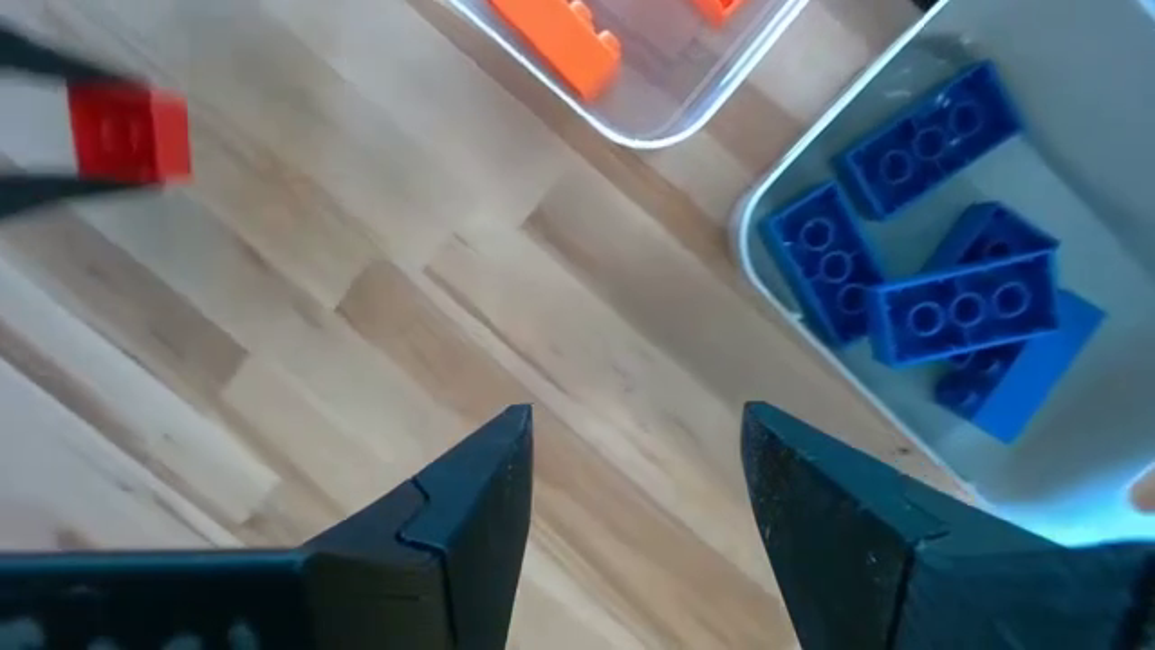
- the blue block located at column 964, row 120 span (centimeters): 7.2
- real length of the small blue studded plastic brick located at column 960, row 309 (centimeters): 6.9
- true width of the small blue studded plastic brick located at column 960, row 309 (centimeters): 3.3
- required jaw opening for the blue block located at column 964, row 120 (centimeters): 3.4
